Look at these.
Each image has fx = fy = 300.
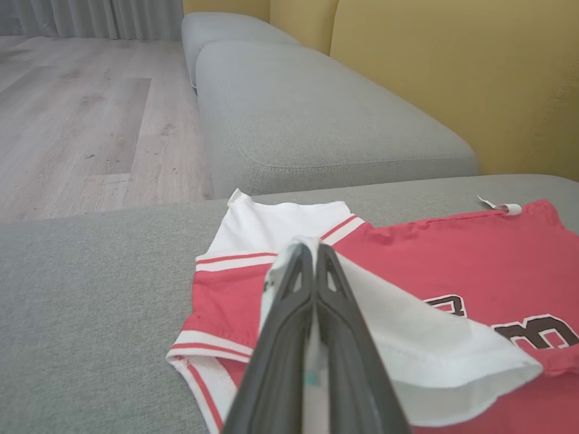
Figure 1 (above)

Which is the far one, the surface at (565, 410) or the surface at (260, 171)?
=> The surface at (260, 171), by depth.
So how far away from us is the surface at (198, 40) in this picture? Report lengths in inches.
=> Maybe 56.6 in.
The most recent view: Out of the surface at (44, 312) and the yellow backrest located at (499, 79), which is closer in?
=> It's the surface at (44, 312).
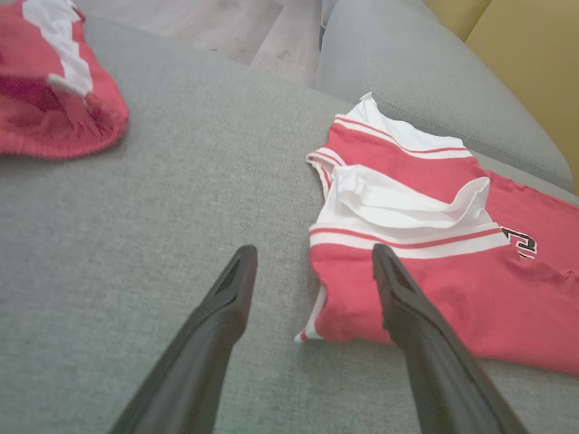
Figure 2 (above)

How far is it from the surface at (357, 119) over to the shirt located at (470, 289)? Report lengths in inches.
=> It's about 7.2 in.
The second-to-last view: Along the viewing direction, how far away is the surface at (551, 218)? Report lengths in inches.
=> Its depth is about 13.1 in.
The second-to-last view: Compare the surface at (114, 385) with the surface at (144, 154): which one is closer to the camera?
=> Looks like the surface at (114, 385).
